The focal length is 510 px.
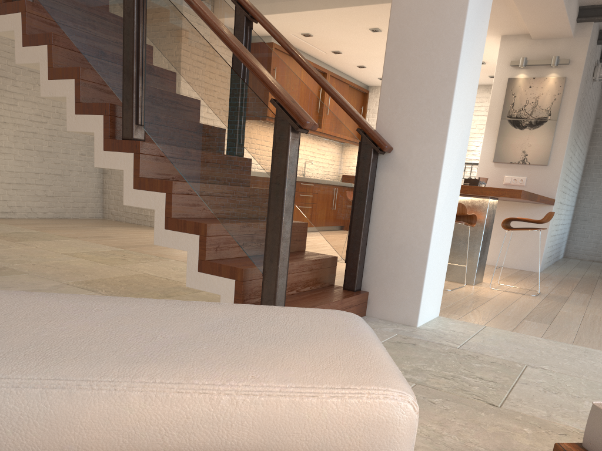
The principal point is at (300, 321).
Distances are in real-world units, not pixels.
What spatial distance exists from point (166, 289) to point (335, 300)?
1270 mm

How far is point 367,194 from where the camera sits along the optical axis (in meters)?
3.08

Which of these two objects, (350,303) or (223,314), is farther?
(350,303)

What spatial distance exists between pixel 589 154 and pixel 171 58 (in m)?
8.60

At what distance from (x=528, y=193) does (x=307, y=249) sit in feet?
9.14

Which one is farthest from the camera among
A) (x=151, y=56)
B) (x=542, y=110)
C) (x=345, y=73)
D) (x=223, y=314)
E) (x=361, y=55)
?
(x=345, y=73)

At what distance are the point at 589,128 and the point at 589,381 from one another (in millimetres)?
7464

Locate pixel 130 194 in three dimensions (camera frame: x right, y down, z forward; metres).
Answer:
(-0.95, -0.70, 2.85)

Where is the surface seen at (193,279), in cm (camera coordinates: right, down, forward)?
(-57, -22, 271)

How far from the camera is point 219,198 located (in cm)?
259

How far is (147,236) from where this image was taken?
6.22m

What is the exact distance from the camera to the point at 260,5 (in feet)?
21.3

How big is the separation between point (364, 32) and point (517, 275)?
148 inches

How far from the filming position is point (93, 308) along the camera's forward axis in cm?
93

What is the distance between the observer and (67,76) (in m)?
2.96

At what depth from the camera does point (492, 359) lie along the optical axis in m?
2.65

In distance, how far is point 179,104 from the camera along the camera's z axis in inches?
103

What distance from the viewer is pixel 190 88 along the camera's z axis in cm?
257

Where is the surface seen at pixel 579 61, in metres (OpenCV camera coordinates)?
(3.24, -3.03, 5.97)

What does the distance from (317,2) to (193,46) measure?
438 cm

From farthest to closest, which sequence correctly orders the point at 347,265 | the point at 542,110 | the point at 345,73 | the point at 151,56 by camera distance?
the point at 345,73 > the point at 542,110 > the point at 347,265 > the point at 151,56

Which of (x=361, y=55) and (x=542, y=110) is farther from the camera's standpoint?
(x=361, y=55)

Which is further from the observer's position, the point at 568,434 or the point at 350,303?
the point at 350,303
